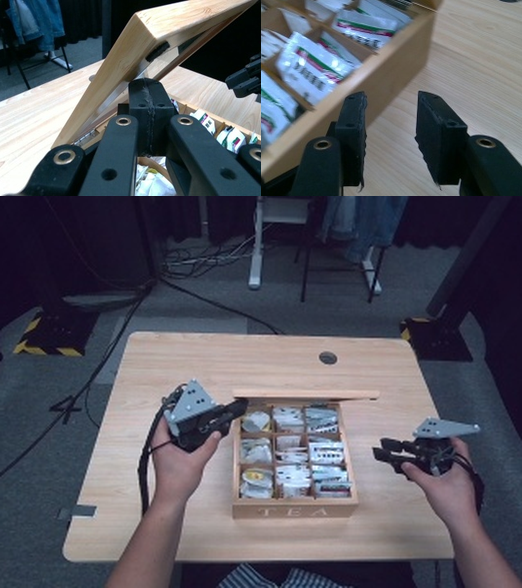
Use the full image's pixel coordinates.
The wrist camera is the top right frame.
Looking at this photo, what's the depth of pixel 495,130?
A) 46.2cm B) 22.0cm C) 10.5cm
B) 22.0cm
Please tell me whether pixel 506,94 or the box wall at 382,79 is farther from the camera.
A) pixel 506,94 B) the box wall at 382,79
A) pixel 506,94
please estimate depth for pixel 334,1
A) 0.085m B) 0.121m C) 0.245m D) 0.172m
C) 0.245m
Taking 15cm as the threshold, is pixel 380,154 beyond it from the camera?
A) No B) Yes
B) Yes
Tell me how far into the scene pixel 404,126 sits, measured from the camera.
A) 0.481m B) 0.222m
B) 0.222m
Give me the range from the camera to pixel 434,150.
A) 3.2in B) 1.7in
A) 3.2in
